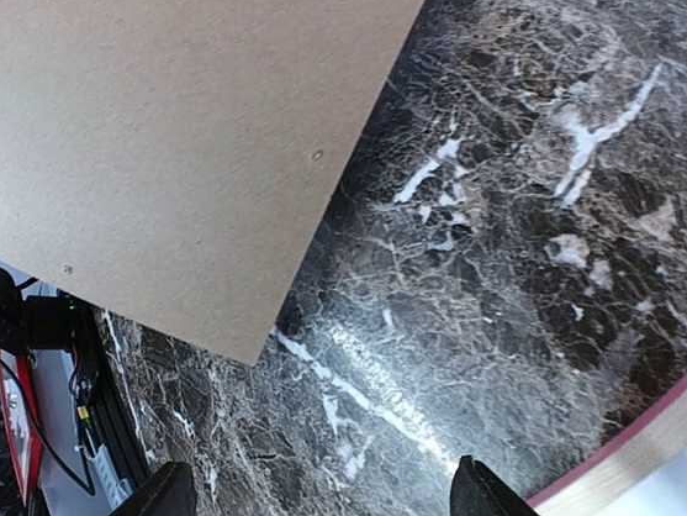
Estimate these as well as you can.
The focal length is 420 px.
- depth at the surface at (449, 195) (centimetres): 17.2
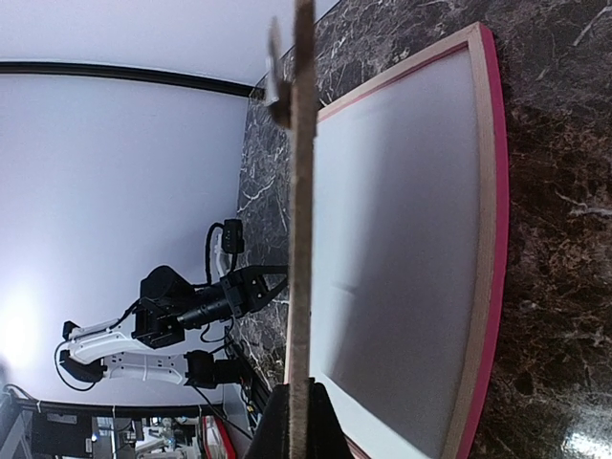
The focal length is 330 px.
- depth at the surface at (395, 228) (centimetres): 31.8
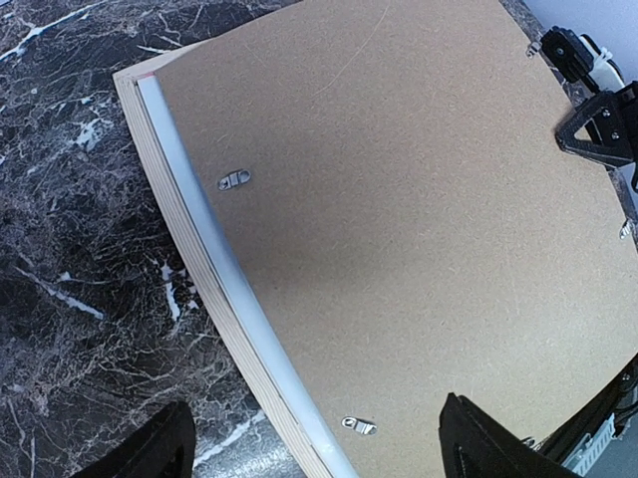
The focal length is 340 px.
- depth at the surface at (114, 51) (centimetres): 23.9
